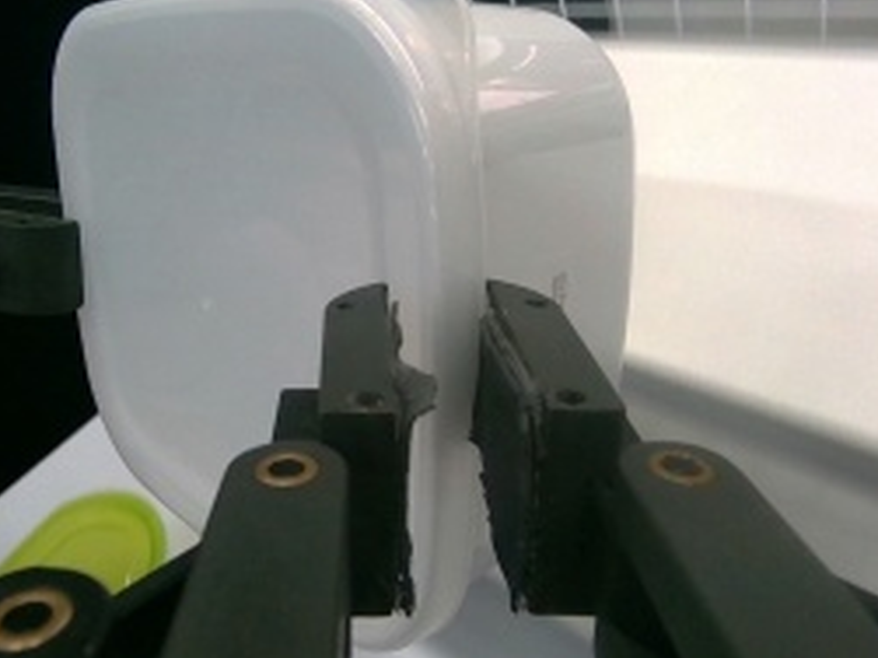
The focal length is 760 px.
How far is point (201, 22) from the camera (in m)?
0.150
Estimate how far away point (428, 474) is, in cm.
11.8
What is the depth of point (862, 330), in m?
0.162
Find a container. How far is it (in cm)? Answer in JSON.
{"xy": [330, 180], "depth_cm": 13.3}
